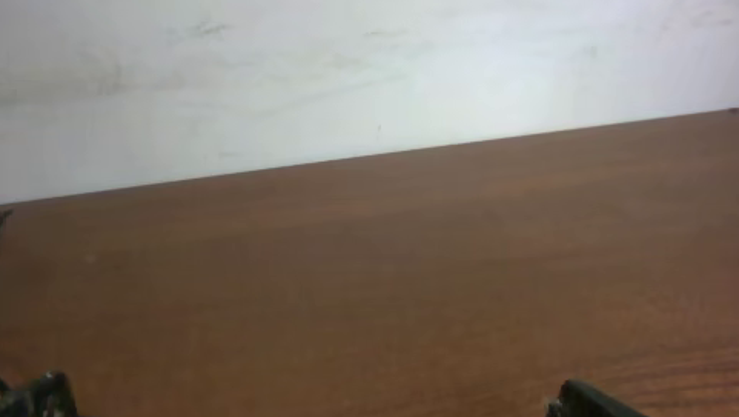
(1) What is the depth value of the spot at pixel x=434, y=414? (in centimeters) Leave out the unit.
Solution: 29
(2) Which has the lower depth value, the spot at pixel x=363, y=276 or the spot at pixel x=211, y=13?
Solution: spot at pixel x=363, y=276
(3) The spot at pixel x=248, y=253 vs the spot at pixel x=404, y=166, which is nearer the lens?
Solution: spot at pixel x=248, y=253
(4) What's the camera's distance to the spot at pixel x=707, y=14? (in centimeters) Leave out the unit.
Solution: 65
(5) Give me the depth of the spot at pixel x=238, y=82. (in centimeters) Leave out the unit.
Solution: 57
